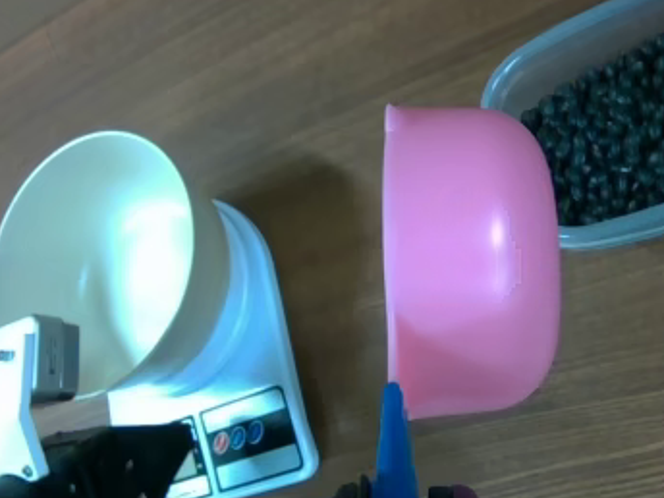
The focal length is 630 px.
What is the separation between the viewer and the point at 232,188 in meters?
0.49

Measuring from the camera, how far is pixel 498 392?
120 mm

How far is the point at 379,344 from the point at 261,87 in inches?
8.93

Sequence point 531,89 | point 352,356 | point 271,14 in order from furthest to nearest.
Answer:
point 271,14 → point 352,356 → point 531,89

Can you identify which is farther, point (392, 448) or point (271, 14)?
point (271, 14)

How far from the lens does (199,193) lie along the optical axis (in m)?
0.39

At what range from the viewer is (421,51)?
0.44m

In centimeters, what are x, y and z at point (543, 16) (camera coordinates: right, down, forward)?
(14.0, -15.3, 40.6)

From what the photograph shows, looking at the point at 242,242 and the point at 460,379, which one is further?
the point at 242,242

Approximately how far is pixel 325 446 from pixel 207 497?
0.291ft

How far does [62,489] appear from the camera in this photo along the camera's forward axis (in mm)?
300

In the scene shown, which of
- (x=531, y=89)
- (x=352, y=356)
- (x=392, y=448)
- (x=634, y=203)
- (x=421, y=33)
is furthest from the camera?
(x=421, y=33)

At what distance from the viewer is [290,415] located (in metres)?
0.40

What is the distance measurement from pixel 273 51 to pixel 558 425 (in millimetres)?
351

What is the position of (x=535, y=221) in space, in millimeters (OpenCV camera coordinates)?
(38, -5, 113)

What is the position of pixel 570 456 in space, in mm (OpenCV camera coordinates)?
(136, 118, 336)

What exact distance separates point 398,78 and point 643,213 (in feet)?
0.72

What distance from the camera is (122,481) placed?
0.32m

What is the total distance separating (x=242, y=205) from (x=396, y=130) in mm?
374

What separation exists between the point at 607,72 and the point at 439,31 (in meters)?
0.14

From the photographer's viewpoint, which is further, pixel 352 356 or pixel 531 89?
pixel 352 356

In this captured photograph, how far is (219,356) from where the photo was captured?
422mm

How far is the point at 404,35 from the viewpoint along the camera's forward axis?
0.45 m
